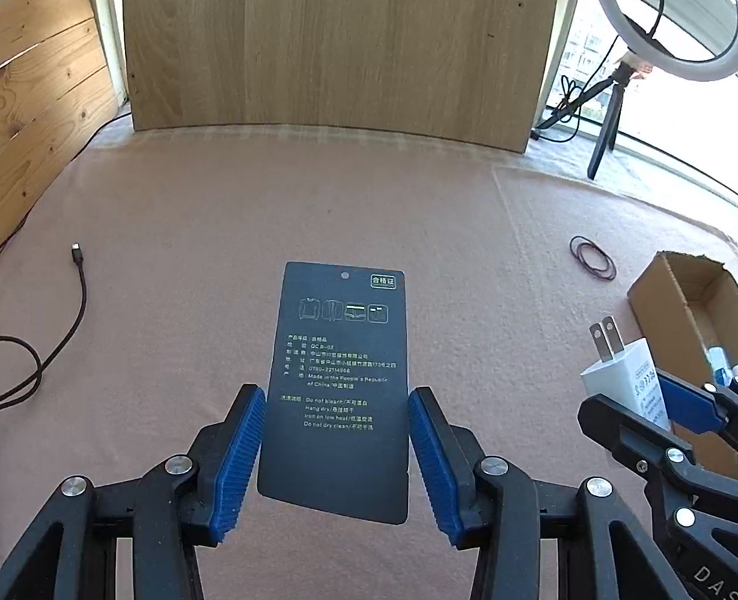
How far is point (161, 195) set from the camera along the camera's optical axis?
0.326 meters

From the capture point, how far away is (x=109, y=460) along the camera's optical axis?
176 mm

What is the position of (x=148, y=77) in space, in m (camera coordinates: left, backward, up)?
(0.286, -0.360, 0.297)

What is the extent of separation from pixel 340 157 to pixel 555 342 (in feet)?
0.957

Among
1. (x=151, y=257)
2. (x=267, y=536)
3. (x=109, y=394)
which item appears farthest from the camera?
(x=151, y=257)

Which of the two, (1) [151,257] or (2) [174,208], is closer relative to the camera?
(1) [151,257]

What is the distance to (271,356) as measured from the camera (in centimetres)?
23.9

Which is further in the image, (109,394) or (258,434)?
(109,394)

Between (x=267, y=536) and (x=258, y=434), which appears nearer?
(x=258, y=434)

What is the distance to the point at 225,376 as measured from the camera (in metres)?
0.226

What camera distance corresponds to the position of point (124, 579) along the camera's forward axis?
133mm

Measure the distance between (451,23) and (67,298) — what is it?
0.501 meters

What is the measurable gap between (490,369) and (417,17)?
15.37 inches

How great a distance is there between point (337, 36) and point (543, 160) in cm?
32.4

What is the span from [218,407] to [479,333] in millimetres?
192

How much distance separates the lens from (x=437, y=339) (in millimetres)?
263

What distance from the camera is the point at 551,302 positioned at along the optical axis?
298 mm

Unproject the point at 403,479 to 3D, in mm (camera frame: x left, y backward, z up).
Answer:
(-12, -111, -59)

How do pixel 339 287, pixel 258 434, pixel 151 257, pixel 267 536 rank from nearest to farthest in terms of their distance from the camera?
1. pixel 258 434
2. pixel 339 287
3. pixel 267 536
4. pixel 151 257

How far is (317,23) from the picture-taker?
0.341 metres

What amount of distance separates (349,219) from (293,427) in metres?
0.241

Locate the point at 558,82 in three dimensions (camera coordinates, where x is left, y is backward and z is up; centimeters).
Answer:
(-31.7, -46.9, 34.9)

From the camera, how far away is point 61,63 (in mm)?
284
